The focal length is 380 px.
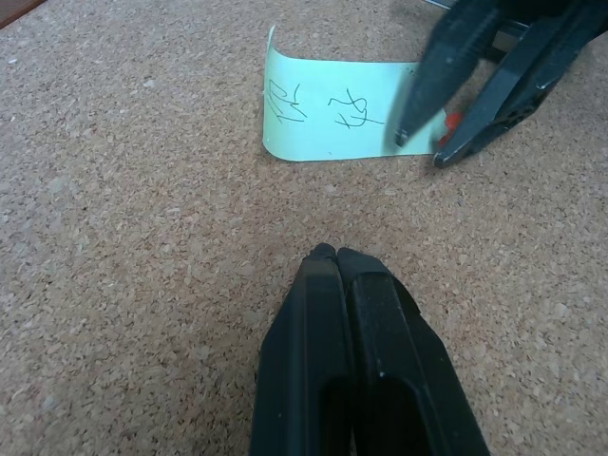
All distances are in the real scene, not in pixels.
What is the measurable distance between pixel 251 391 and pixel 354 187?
0.069 meters

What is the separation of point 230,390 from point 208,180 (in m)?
0.065

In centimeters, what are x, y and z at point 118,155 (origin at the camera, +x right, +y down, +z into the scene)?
(-6.3, -2.6, 12.6)

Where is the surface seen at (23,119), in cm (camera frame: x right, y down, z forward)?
(-10.1, -4.1, 13.3)

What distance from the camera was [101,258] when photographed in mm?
105

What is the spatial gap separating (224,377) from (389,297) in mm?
46

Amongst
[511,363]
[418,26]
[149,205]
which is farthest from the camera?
[418,26]

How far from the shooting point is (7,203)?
114 millimetres

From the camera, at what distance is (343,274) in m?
0.086

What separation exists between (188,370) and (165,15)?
0.160 m

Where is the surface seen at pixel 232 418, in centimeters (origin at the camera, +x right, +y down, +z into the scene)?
(-1.7, 4.3, 8.6)

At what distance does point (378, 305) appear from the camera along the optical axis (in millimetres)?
68

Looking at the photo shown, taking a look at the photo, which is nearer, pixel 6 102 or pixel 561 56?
pixel 561 56

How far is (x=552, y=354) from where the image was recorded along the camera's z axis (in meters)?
0.097

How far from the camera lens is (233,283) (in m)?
0.103

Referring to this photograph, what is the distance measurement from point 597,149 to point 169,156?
15.4 centimetres

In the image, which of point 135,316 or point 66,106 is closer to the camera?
point 135,316

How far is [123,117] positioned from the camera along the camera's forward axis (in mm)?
135

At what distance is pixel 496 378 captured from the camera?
0.093m

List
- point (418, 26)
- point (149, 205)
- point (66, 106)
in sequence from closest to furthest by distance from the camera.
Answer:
point (149, 205)
point (66, 106)
point (418, 26)

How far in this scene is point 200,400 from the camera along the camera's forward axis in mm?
88

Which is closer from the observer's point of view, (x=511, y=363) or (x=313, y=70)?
(x=511, y=363)
